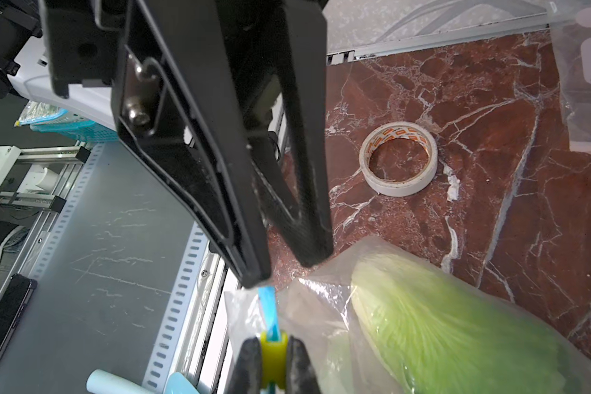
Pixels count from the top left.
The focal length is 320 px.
Tell me the gap between the fingertips and the tape roll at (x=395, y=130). Answer in centimetres. Roughly is fine. Digits only.
Answer: 39
